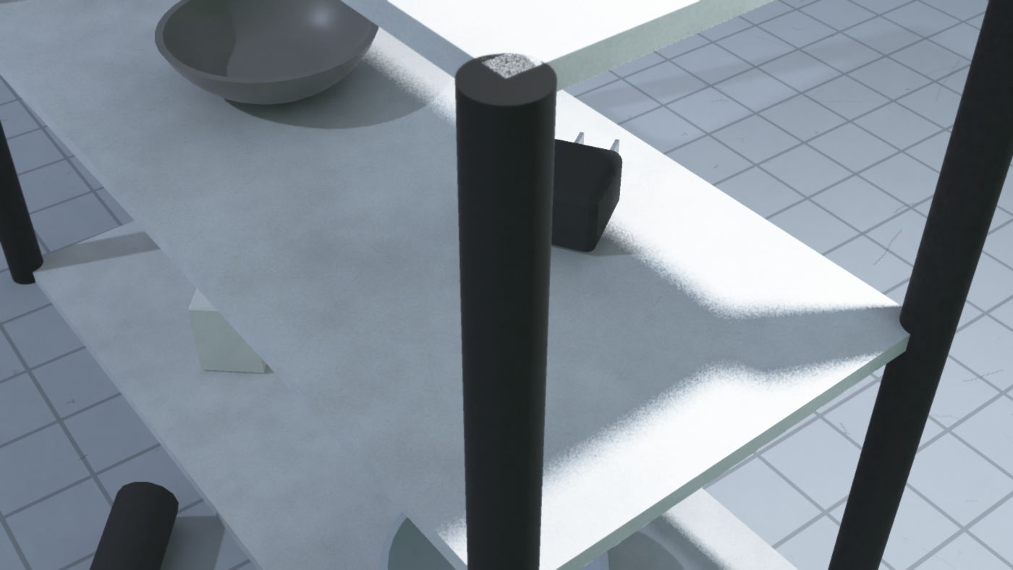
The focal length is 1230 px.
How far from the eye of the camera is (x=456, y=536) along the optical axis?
12.17 inches

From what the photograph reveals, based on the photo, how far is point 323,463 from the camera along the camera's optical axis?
51.8 centimetres

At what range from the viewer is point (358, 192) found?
0.422 metres

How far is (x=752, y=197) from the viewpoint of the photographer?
0.676m

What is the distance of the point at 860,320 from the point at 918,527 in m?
0.168

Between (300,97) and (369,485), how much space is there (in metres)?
0.164

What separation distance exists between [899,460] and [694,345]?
89 millimetres

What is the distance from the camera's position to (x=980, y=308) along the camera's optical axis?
60.6 centimetres

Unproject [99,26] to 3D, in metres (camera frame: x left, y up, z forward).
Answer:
(0.169, 0.108, 0.510)

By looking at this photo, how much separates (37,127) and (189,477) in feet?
1.013

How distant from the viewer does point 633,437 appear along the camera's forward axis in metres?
0.335

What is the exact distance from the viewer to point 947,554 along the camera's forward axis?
492 mm

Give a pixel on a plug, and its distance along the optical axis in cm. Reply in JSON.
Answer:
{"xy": [584, 192], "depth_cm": 38.4}

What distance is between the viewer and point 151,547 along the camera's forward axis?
46.7 centimetres

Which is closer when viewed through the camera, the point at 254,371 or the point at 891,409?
the point at 891,409

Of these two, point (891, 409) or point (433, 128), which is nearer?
point (891, 409)

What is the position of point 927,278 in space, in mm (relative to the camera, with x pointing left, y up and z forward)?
(-121, 2, 353)

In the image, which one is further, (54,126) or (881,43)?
(881,43)
